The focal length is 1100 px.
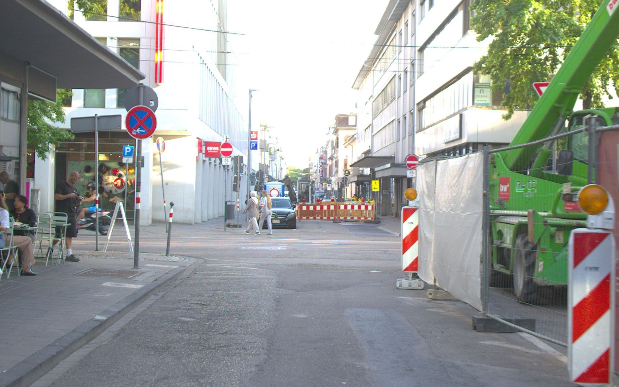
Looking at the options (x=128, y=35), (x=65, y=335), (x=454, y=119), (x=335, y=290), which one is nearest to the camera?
(x=65, y=335)

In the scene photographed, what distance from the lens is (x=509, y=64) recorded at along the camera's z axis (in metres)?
39.9

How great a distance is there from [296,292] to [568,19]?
24917 mm

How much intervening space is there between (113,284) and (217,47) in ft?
127

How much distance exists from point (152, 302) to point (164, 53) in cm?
2931

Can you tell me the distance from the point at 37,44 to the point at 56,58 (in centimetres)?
166

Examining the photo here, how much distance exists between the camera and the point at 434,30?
59780mm

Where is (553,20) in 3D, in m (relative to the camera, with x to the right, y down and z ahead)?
(8.63, -5.90, 38.80)

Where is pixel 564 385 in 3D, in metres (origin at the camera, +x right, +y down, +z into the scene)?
(2.06, 1.56, 8.85)

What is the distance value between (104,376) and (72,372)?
0.55m

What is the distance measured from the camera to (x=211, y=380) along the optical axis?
8.95 m

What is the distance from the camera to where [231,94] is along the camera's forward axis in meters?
65.6

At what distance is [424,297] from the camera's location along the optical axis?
16083 mm

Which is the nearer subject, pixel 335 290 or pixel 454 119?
pixel 335 290

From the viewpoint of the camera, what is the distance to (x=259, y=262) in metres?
23.6

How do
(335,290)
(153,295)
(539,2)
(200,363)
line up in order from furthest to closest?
(539,2) > (335,290) > (153,295) > (200,363)

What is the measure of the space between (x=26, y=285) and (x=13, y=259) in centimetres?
118

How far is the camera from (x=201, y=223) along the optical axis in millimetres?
47740

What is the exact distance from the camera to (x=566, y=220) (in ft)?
52.4

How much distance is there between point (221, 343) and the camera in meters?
11.0

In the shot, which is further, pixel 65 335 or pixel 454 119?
pixel 454 119

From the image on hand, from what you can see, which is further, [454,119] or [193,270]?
[454,119]

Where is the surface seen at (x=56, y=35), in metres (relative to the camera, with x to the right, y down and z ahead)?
(-3.45, -2.11, 15.21)
